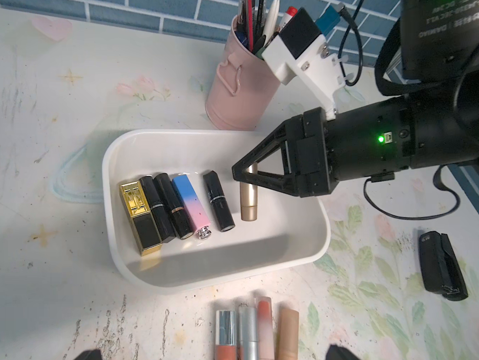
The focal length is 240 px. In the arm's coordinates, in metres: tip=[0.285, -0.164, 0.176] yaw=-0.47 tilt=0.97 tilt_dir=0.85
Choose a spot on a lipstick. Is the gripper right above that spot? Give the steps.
Lipstick: pixel (248, 204)
Spot straight below the gripper: (156, 346)
Gap right in the image: about 0.081 m
Gap up in the image: about 0.131 m
Image right, in the arm's axes = (cos(yaw), sin(yaw)) = (cos(-0.47), sin(-0.47)) = (0.892, -0.453)
Image up, in the arm's axes = (-sin(yaw), cos(yaw)) = (0.453, 0.892)
Move = gap right * image right + gap up * image up = 0.081 * (0.892, -0.453) + 0.131 * (0.453, 0.892) = (0.132, 0.080) m
Goal = tip + move = (0.285, -0.164) + (0.132, 0.080) = (0.417, -0.084) m
Distance to move = sqrt(0.132^2 + 0.080^2) = 0.154 m
Lined up (within 0.02 m)? 0.154 >= 0.02, so no
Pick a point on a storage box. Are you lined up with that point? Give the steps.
Storage box: pixel (194, 132)
Spot straight below the gripper: (156, 346)
Gap right in the image: about 0.015 m
Gap up in the image: about 0.211 m
Image right, in the arm's axes = (cos(yaw), sin(yaw)) = (cos(-0.47), sin(-0.47)) = (0.892, -0.453)
Image up, in the arm's axes = (-sin(yaw), cos(yaw)) = (0.453, 0.892)
Move = gap right * image right + gap up * image up = 0.015 * (0.892, -0.453) + 0.211 * (0.453, 0.892) = (0.109, 0.181) m
Goal = tip + move = (0.285, -0.164) + (0.109, 0.181) = (0.394, 0.017) m
Distance to move = sqrt(0.109^2 + 0.181^2) = 0.211 m
Lined up (within 0.02 m)? 0.211 >= 0.02, so no
